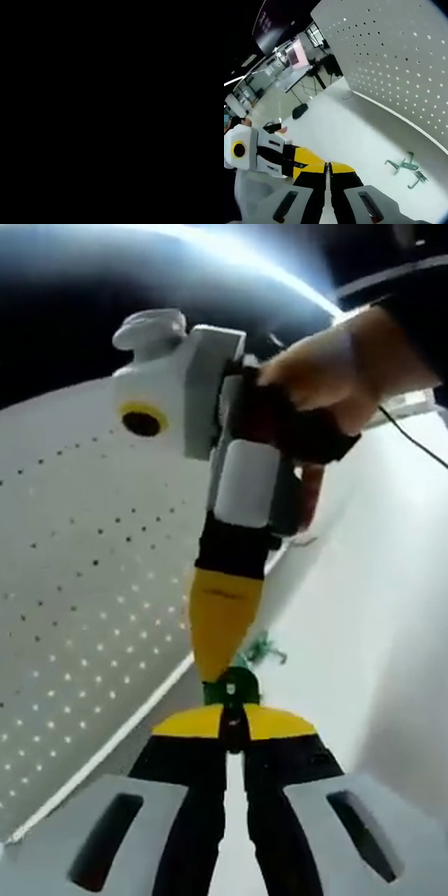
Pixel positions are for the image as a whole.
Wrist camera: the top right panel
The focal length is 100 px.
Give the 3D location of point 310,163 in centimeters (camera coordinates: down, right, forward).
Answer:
(7.2, -3.4, 12.0)

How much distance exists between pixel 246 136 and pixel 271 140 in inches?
1.77

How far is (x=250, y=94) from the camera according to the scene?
12.187 ft

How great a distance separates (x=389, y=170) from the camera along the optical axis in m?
0.175

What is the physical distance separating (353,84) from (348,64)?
0.097m

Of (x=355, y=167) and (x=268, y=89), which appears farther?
(x=268, y=89)

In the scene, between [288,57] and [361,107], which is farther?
[288,57]

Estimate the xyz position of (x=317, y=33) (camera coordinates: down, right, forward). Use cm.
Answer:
(-368.2, -77.2, 342.9)

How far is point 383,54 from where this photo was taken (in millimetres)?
169

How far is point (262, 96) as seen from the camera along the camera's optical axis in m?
4.097

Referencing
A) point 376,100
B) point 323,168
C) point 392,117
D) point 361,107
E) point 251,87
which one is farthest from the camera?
point 251,87

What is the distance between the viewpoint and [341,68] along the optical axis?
36.2 centimetres

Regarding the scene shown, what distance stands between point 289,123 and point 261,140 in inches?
13.71

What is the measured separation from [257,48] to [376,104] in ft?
17.477

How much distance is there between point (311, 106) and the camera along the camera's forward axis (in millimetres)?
483

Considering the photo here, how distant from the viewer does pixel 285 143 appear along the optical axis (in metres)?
0.132

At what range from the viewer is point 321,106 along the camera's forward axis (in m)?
0.452

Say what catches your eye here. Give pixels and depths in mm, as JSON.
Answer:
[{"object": "white table", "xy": [354, 134], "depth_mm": 283}]
